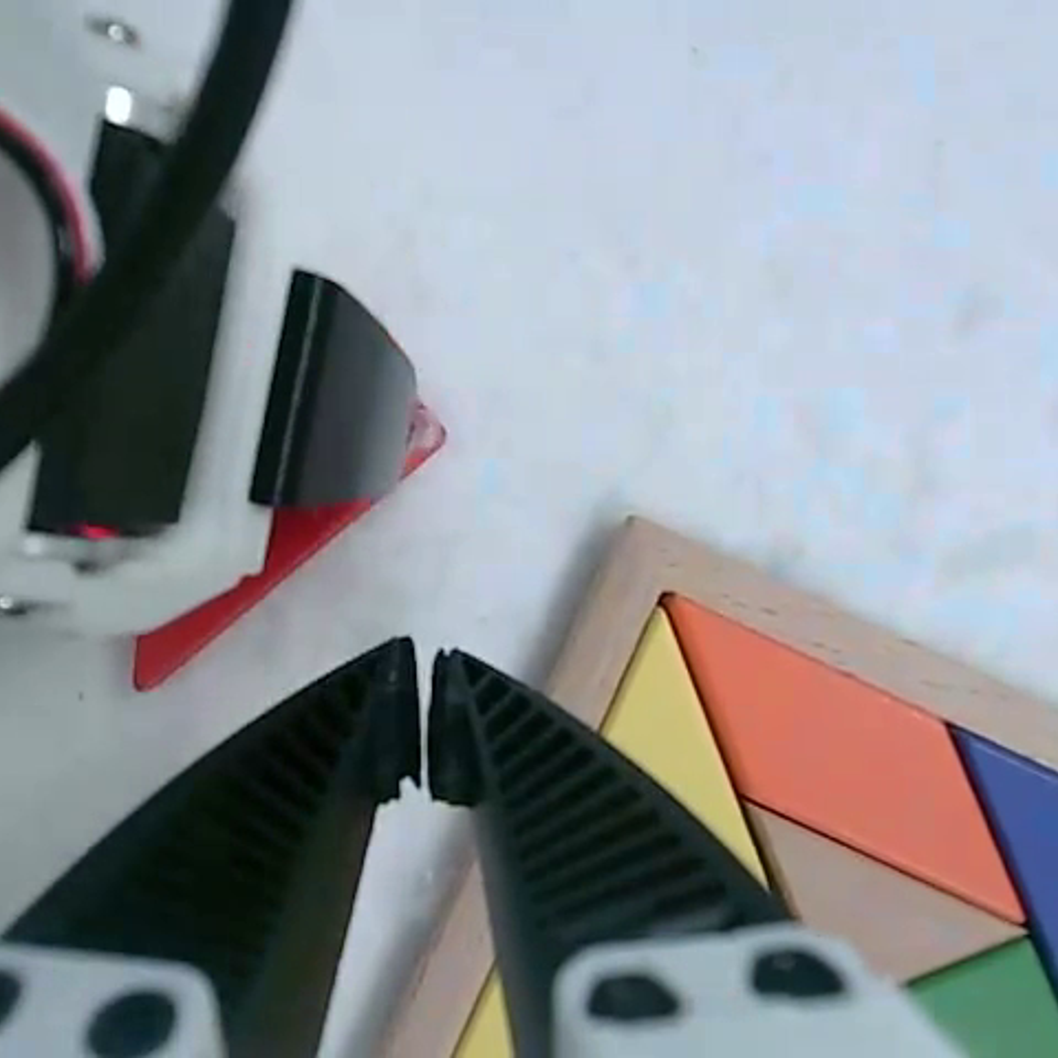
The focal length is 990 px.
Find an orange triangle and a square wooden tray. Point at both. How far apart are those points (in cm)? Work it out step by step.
Orange triangle: at (838, 739), depth ≈ 16.9 cm
Square wooden tray: at (594, 629), depth ≈ 17.2 cm
Offset in the image plane ≈ 4.5 cm
Depth offset = 17.2 − 16.9 = 0.3 cm
Distance = √(offset in the image plane² + depth offset²) = √(4.5² + 0.3²) = 4.5 cm
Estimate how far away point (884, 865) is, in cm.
16.7
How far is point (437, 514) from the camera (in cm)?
18.1
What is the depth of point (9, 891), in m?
0.171
